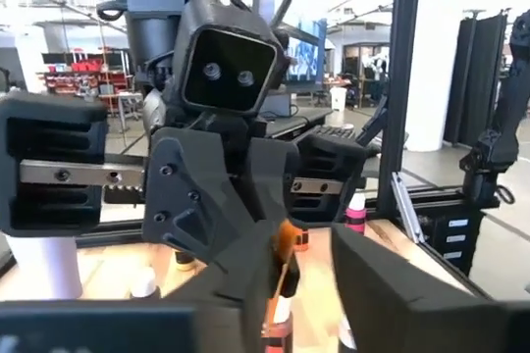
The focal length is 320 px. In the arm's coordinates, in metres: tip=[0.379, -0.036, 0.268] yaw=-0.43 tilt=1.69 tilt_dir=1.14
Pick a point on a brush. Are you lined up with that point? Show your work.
Brush: pixel (287, 238)
Going straight down, the gripper lands at: (301, 272)
Error right in the image ≈ -0.005 m
Error up in the image ≈ 0.010 m
Image right, in the arm's axes = (cos(yaw), sin(yaw)) = (cos(-0.43), sin(-0.43)) = (0.909, -0.417)
Image up, in the arm's axes = (-sin(yaw), cos(yaw)) = (0.417, 0.909)
Move = error right × image right + error up × image up = -0.005 × (0.909, -0.417) + 0.010 × (0.417, 0.909) = (0.000, 0.011) m
Target = tip + move = (0.379, -0.036) + (0.000, 0.011) = (0.379, -0.025) m
Length of the move = √(0.000² + 0.011²) = 0.011 m
Lined up (within 0.02 m)? 0.011 < 0.02, so yes
